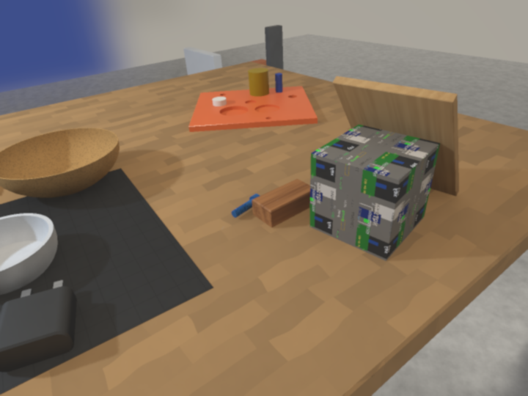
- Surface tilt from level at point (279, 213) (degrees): 90
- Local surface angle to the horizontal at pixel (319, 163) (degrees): 90
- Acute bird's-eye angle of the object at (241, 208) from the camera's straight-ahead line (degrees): 44
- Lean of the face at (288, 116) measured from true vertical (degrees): 88
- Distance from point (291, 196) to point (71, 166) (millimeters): 302
